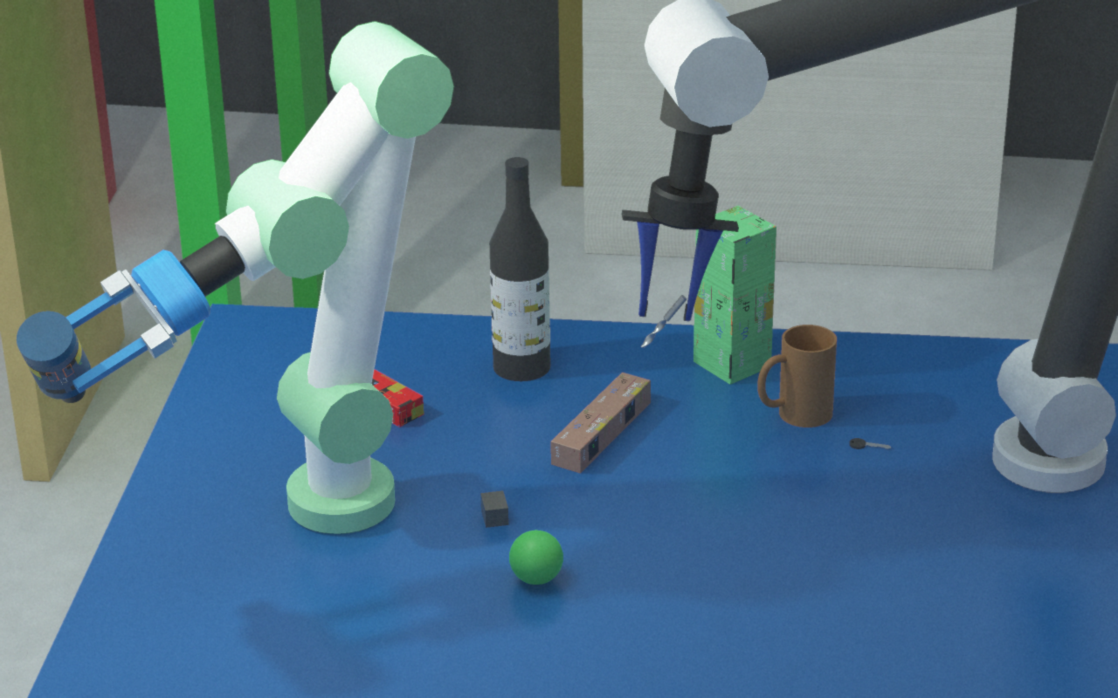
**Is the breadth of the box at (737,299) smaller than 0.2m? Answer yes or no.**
Yes

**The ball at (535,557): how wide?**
0.06m

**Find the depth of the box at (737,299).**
3.03m

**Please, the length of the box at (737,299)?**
0.23m

